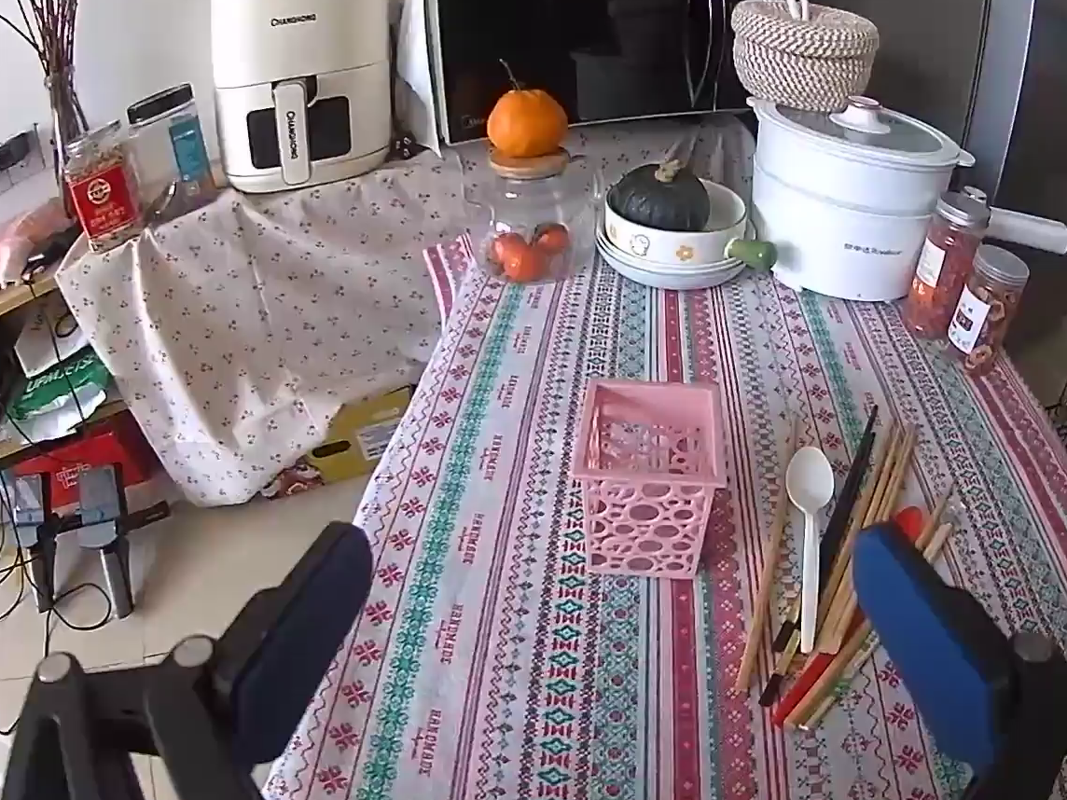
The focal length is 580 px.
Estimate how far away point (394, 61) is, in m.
0.64
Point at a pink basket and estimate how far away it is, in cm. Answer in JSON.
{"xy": [647, 454], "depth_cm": 36.2}
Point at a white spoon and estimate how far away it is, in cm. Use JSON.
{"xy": [809, 475], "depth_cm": 39.3}
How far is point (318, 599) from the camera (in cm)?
8.0
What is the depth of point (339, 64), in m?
0.55
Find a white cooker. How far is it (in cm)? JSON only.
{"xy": [850, 185], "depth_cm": 48.8}
